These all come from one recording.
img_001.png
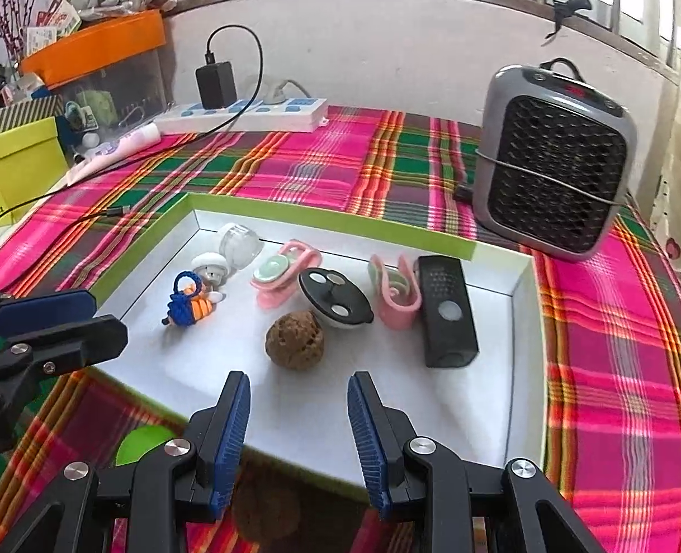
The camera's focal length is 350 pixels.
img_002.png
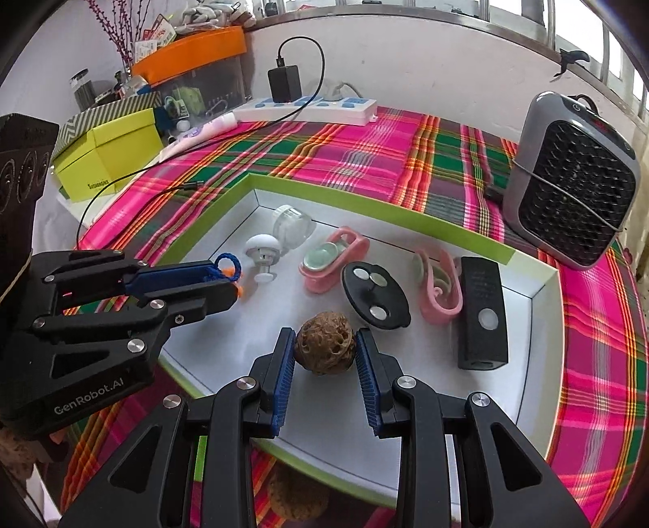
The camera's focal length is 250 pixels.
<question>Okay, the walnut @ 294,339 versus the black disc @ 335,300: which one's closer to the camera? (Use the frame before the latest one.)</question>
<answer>the walnut</answer>
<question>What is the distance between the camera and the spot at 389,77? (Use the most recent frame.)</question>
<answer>~36.7 cm</answer>
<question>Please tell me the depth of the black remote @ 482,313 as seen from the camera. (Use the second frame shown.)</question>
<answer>~11.1 cm</answer>
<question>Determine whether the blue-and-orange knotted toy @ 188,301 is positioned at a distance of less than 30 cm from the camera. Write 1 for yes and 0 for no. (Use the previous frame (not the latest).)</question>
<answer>1</answer>
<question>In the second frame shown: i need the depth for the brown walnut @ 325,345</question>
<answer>~10.1 cm</answer>
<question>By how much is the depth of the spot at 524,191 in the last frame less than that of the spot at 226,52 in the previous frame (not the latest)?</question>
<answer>36.7 cm</answer>
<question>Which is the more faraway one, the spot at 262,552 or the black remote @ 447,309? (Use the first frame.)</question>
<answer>the black remote @ 447,309</answer>
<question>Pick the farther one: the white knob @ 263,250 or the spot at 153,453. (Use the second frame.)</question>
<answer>the white knob @ 263,250</answer>
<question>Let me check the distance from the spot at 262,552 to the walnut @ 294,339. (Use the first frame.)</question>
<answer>~9.8 cm</answer>
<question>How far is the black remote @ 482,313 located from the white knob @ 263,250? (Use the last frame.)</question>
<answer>~13.4 cm</answer>
